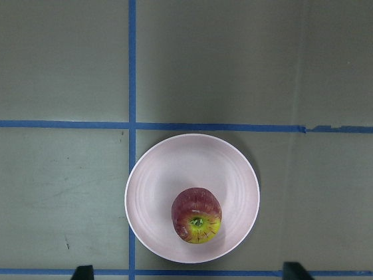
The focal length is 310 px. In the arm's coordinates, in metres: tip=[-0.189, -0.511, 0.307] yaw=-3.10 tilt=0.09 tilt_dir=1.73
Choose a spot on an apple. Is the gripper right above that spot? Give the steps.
Apple: at (197, 215)
Spot straight below the gripper: (168, 159)
Gap right in the picture ≈ 0.037 m
Gap up in the picture ≈ -0.066 m
Picture right, in the arm's axes = (cos(yaw), sin(yaw)) = (cos(-3.10), sin(-3.10)) = (-0.999, -0.042)
Picture up, in the arm's axes = (-sin(yaw), cos(yaw)) = (0.042, -0.999)
Move = gap right × picture right + gap up × picture up = 0.037 × (-0.999, -0.042) + (-0.066) × (0.042, -0.999) = (-0.040, 0.064) m
New position = tip + move = (-0.189, -0.511) + (-0.040, 0.064) = (-0.229, -0.447) m
Length of the move = √((-0.040)² + 0.064²) = 0.075 m
Lined up (within 0.02 m)? 0.075 ≥ 0.02, so no
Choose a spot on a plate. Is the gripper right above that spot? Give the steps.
Plate: at (160, 193)
Spot straight below the gripper: (168, 159)
Gap right in the picture ≈ -0.011 m
Gap up in the picture ≈ -0.055 m
Picture right, in the arm's axes = (cos(yaw), sin(yaw)) = (cos(-3.10), sin(-3.10)) = (-0.999, -0.042)
Picture up, in the arm's axes = (-sin(yaw), cos(yaw)) = (0.042, -0.999)
Move = gap right × picture right + gap up × picture up = -0.011 × (-0.999, -0.042) + (-0.055) × (0.042, -0.999) = (0.009, 0.055) m
New position = tip + move = (-0.189, -0.511) + (0.009, 0.055) = (-0.180, -0.456) m
Length of the move = √(0.009² + 0.055²) = 0.056 m
Lined up (within 0.02 m)? 0.056 ≥ 0.02, so no
